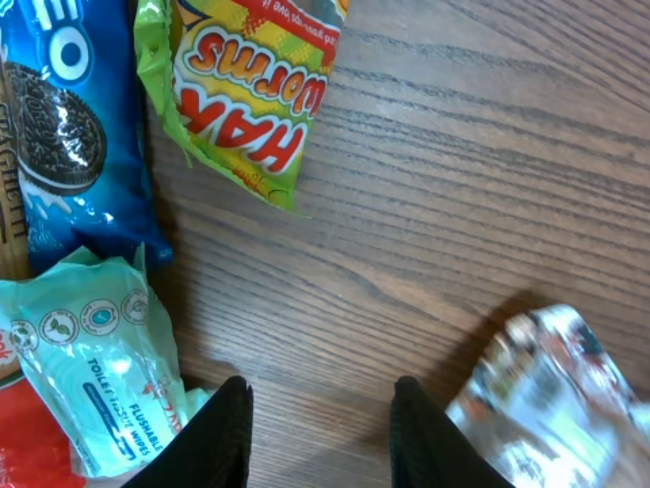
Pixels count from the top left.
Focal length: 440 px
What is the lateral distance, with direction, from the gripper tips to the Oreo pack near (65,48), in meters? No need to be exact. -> left 0.09
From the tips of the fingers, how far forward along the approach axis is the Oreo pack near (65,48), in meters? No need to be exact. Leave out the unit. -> 0.09
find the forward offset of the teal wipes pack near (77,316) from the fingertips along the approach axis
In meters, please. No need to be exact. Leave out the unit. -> 0.07
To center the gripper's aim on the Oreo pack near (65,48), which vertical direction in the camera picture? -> up
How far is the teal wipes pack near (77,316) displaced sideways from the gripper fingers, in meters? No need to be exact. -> left 0.09
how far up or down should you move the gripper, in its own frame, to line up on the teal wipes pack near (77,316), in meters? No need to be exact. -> down 0.03
